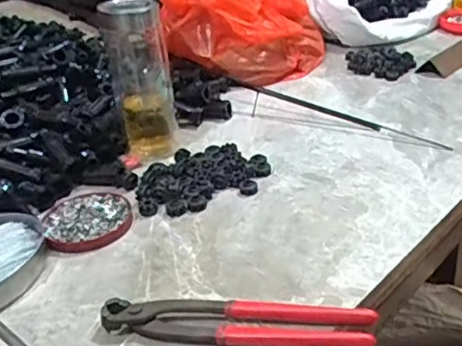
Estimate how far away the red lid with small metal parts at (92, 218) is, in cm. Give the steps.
Opposite edges: (44, 232), (133, 214)
Actual size ≈ 8.8 cm
Apparent size = √((133 - 44)² + (232 - 214)²) = 91 px
Focal length ≈ 580 px
Depth = focal length · actual size / apparent size = 580 · 8.8 / 91 = 56.1 cm
